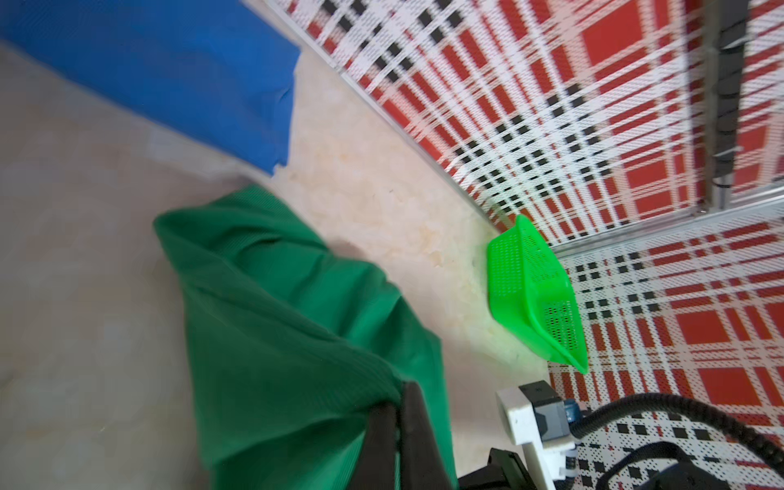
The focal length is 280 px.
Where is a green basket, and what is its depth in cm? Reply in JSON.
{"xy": [535, 269], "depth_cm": 79.2}
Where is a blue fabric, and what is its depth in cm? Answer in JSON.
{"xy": [192, 62], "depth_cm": 23.9}
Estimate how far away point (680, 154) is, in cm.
58.0
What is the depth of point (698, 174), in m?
0.615
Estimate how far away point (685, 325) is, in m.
0.656
